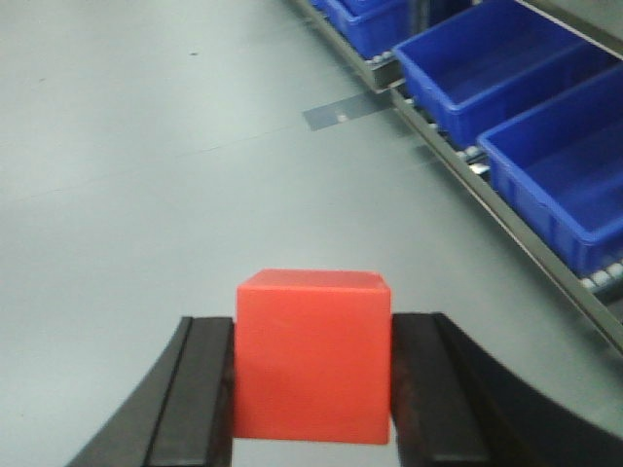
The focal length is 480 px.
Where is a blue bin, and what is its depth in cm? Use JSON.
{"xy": [557, 155], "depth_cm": 126.6}
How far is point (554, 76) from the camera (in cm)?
128.2
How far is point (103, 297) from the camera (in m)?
1.293
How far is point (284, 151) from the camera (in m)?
1.743
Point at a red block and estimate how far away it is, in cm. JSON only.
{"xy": [314, 328], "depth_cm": 10.9}
